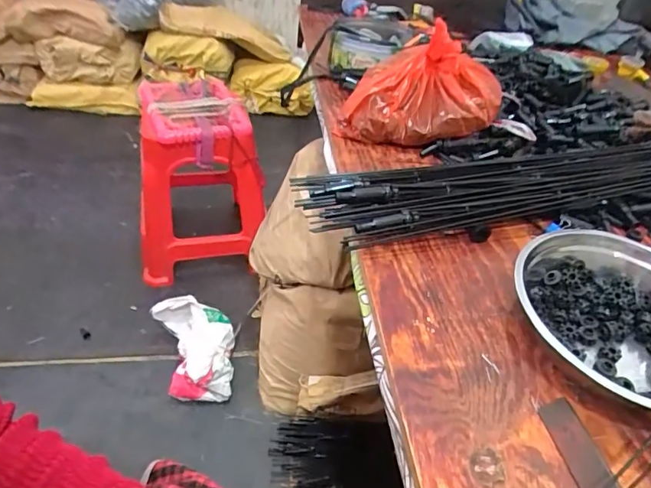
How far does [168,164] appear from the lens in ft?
4.30

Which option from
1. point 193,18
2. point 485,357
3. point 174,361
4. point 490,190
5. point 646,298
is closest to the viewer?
point 485,357

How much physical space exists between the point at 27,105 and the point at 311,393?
2.01 metres

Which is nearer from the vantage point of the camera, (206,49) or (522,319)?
(522,319)

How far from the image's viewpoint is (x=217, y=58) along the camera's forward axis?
2.25 metres

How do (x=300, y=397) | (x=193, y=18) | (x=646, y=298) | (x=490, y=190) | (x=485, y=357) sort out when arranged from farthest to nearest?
(x=193, y=18) → (x=300, y=397) → (x=490, y=190) → (x=646, y=298) → (x=485, y=357)

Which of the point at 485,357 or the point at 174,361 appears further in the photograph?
the point at 174,361

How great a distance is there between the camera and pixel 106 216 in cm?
175.5

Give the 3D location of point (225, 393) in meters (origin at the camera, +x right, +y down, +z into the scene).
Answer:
(-0.250, 0.375, 1.211)

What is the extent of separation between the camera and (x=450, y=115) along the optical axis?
29.02 inches

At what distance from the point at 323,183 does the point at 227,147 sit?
795 millimetres

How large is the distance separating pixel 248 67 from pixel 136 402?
1689 millimetres

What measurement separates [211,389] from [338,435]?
33.9 centimetres

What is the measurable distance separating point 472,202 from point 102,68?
2083 mm

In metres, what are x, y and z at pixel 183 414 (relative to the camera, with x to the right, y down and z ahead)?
(-0.353, 0.429, 1.216)

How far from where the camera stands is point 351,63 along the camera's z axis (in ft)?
3.10

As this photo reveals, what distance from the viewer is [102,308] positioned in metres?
1.43

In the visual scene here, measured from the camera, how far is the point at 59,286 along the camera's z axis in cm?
148.5

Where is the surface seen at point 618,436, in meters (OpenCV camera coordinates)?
(0.252, 0.165, 0.397)

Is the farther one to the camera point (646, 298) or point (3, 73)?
point (3, 73)

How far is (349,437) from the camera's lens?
1.10 meters

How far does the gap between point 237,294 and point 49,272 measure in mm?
582

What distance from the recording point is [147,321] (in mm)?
1392
